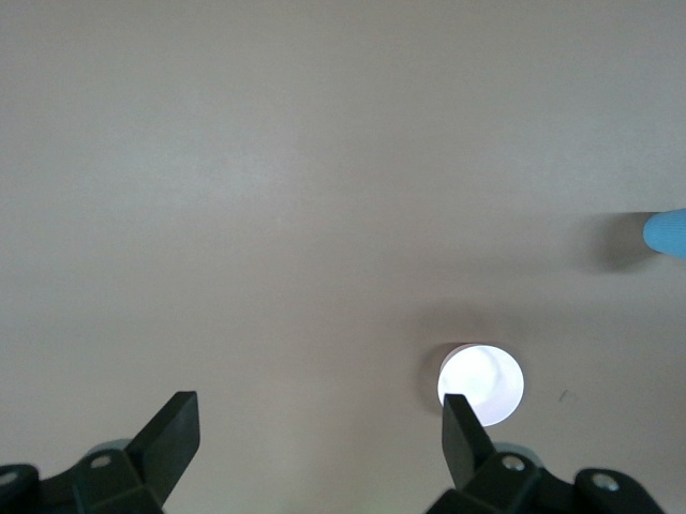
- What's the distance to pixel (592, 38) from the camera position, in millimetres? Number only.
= 552
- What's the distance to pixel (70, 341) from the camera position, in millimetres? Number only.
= 621
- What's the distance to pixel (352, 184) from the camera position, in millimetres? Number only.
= 583
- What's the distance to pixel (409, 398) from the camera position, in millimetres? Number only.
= 625
